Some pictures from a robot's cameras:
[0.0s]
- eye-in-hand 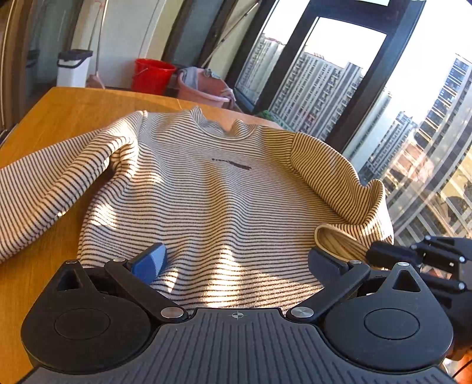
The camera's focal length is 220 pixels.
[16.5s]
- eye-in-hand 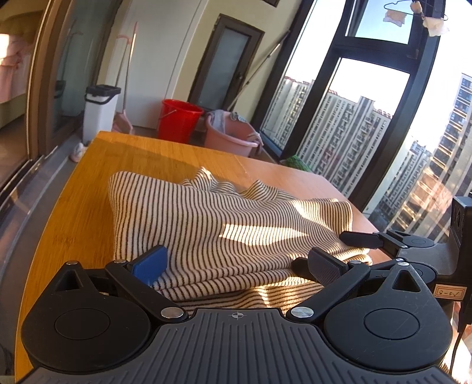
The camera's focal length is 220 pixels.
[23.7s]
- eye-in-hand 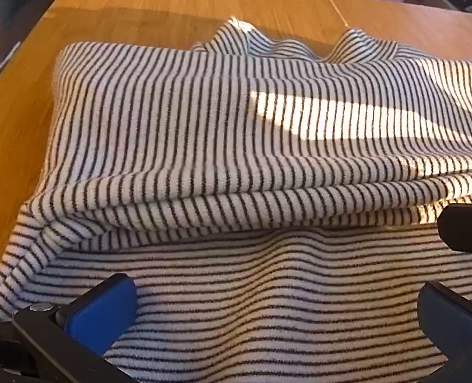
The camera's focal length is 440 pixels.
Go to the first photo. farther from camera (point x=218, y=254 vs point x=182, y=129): Point x=182, y=129
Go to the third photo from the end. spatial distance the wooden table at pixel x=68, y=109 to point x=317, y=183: 35.4 centimetres
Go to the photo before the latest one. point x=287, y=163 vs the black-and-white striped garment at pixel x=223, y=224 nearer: The black-and-white striped garment at pixel x=223, y=224
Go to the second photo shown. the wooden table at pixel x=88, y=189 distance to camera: 20.0 centimetres
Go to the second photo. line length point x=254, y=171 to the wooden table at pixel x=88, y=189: 28.5 centimetres
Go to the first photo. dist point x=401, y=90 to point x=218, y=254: 102.5 centimetres
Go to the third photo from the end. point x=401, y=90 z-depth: 67.2 centimetres
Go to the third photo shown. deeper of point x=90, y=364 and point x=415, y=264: Point x=415, y=264
